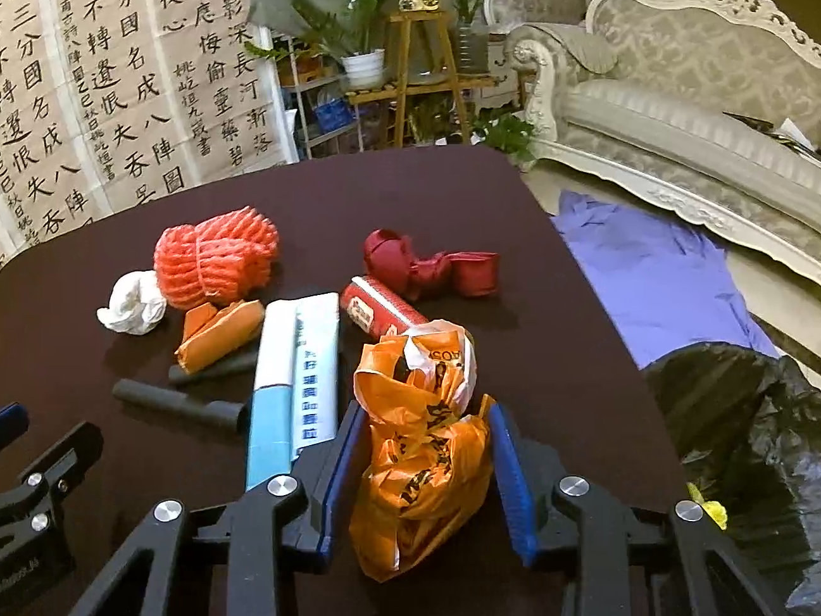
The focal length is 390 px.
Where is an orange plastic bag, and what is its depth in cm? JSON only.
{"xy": [423, 486], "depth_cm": 9.3}
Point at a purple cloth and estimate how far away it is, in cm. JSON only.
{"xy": [659, 277], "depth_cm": 112.0}
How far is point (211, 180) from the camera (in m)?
1.010
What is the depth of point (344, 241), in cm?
25.3
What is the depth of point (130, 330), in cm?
19.2
